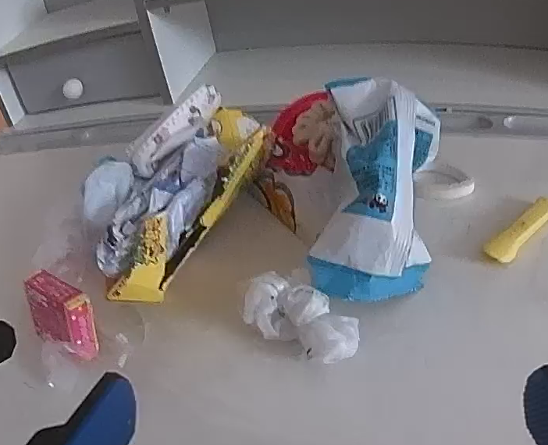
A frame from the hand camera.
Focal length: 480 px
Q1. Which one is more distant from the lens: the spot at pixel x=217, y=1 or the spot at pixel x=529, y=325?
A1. The spot at pixel x=217, y=1

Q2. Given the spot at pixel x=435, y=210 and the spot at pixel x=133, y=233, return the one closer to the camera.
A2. The spot at pixel x=133, y=233

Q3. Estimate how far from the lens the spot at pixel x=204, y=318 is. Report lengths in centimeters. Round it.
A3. 29 centimetres

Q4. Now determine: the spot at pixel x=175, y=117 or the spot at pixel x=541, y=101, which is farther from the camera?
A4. The spot at pixel x=541, y=101

